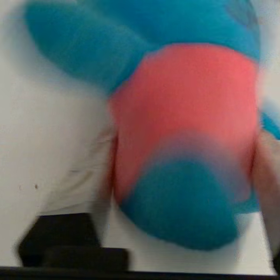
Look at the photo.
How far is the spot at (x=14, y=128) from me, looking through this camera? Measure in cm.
It's 15.6 cm away.
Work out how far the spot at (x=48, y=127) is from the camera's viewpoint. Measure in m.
0.160 m.
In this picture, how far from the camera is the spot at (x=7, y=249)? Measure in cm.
13.3 cm from the camera.
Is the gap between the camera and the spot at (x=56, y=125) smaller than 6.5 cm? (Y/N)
N
